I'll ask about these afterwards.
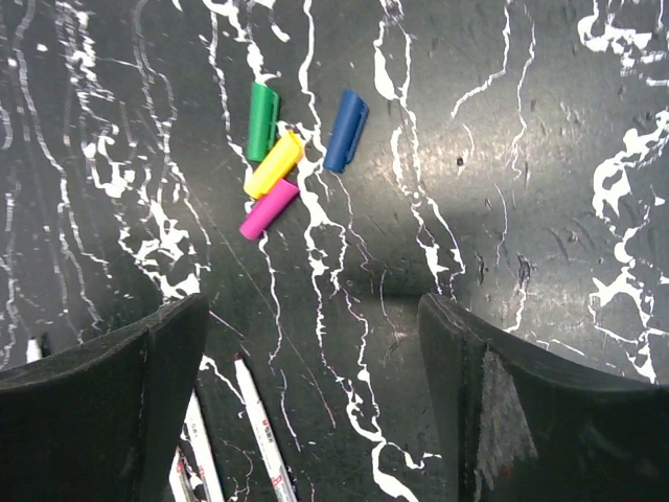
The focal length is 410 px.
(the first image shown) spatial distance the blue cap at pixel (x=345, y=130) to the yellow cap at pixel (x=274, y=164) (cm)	4.4
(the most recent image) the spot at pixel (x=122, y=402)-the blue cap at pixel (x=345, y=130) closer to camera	spot at pixel (x=122, y=402)
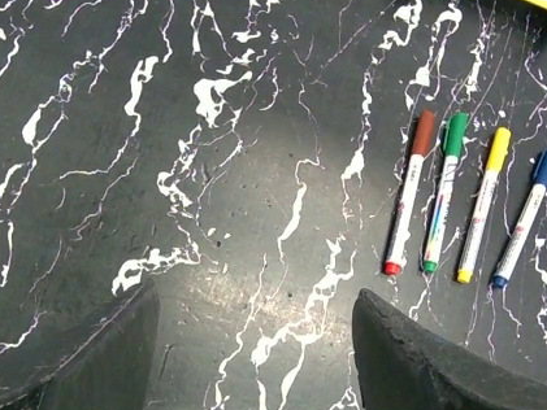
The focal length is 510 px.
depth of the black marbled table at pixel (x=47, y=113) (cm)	36.1
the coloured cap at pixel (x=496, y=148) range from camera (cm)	43.7
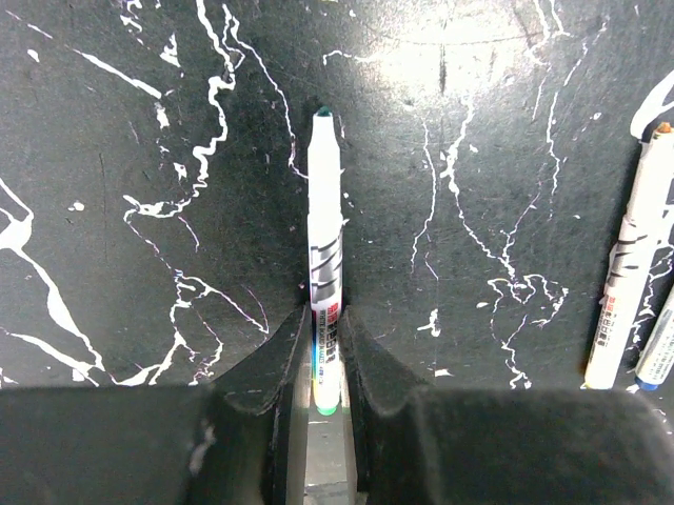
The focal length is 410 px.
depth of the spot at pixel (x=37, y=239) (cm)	12.0
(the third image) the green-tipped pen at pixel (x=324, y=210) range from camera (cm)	11.6
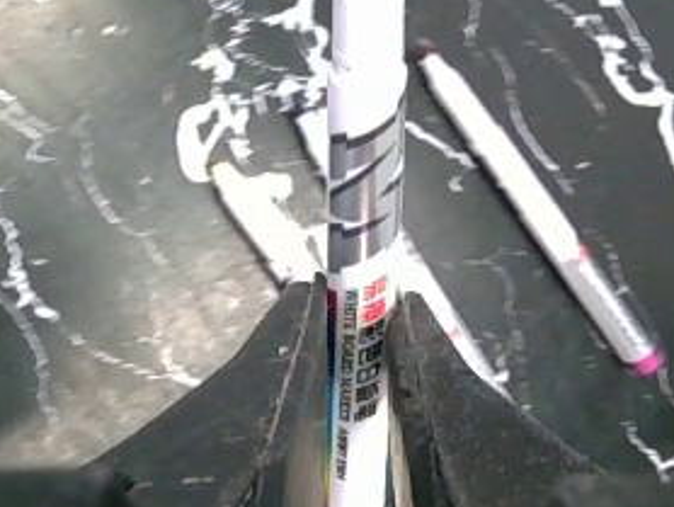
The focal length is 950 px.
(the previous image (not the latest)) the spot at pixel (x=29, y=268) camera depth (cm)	12.6
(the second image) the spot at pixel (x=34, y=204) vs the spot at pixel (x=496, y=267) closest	spot at pixel (x=34, y=204)
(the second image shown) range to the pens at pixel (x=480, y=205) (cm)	41.9
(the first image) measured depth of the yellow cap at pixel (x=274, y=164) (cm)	22.8
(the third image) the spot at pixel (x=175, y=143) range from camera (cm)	10.5
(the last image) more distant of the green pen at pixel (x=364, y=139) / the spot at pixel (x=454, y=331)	spot at pixel (x=454, y=331)
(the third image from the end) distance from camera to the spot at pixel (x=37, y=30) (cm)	37.5
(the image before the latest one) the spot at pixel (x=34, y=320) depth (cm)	14.1
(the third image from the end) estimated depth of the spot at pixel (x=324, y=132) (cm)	41.1
